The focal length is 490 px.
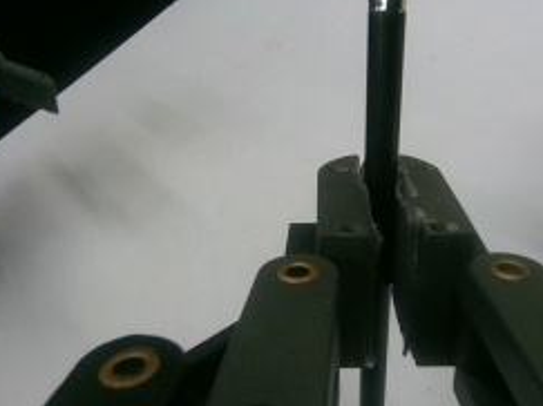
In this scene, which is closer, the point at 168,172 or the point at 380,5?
the point at 380,5

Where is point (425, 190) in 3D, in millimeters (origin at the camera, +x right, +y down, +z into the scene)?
(30, -2, 92)

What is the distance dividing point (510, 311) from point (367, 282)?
1.00 inches

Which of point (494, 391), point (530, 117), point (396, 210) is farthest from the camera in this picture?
point (530, 117)

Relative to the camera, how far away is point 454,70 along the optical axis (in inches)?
11.55

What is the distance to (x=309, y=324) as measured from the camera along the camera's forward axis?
0.062m

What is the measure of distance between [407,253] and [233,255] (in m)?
0.203

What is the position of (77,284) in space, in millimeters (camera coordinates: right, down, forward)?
(-124, 53, 332)

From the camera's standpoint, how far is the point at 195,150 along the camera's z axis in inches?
14.60

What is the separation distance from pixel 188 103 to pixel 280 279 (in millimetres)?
370

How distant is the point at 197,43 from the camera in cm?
49.7

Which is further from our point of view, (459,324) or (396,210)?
(396,210)

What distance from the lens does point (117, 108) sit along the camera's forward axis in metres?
0.481

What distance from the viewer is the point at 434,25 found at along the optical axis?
1.094ft

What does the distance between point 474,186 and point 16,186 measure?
1.311ft

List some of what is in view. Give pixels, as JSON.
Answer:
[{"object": "slim black pencil", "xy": [385, 112]}]

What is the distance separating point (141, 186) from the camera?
1.224 ft

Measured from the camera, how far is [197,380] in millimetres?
67
